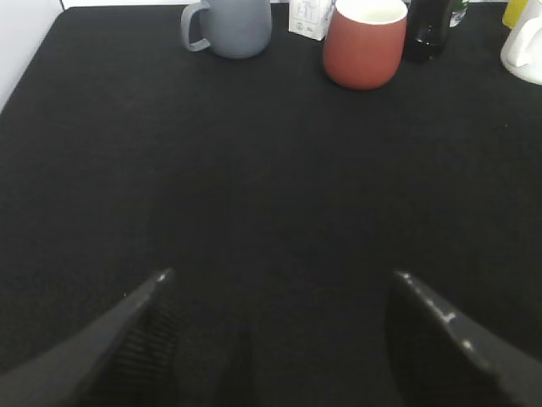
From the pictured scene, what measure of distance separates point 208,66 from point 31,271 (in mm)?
304

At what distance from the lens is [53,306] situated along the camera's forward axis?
0.299 m

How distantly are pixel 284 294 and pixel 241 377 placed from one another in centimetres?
6.5

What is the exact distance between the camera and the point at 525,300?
1.018 feet

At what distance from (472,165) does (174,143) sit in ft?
0.956

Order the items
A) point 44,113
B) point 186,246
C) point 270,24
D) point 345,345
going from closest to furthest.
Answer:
point 345,345
point 186,246
point 44,113
point 270,24

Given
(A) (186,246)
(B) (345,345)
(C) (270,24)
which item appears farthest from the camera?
(C) (270,24)

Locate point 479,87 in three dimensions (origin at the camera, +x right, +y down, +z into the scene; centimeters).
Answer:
(24.4, -11.9, 49.2)

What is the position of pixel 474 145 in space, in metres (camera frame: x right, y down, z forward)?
(0.206, -0.044, 0.424)

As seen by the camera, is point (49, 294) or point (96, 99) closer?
point (49, 294)

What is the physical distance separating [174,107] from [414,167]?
257 mm

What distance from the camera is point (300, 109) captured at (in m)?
0.456

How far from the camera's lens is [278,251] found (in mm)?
333

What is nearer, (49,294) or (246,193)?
(49,294)

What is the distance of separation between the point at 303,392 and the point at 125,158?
10.27 inches

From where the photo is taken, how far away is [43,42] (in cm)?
53.8

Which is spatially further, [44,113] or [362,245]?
[44,113]

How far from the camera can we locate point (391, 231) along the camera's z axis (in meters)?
0.350

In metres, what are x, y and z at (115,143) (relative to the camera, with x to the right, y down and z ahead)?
(-0.154, -0.045, 0.414)

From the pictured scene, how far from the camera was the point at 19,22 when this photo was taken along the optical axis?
516 millimetres

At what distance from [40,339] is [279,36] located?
449 millimetres

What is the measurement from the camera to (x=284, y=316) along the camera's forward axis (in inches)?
11.70

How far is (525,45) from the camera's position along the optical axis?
46.7 centimetres
